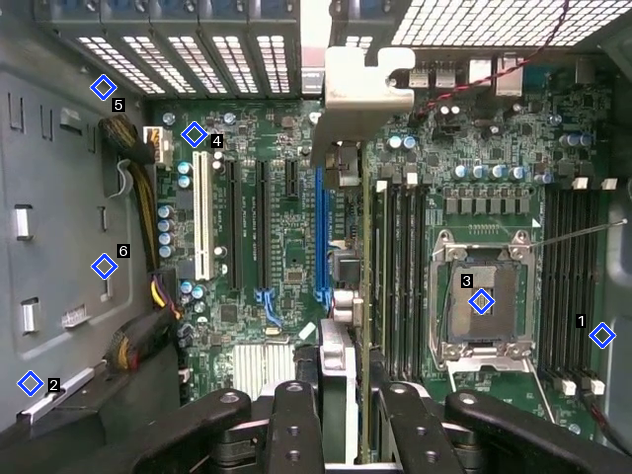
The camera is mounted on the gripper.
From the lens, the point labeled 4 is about 10.6in away.
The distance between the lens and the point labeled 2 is 6.1in.
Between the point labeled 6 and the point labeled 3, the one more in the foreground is the point labeled 6.
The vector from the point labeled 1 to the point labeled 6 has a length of 13.5in.
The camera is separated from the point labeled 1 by 11.2in.
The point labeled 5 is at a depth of 8.4in.
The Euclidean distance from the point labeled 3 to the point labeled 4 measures 9.3in.
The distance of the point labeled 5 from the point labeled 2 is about 6.1in.
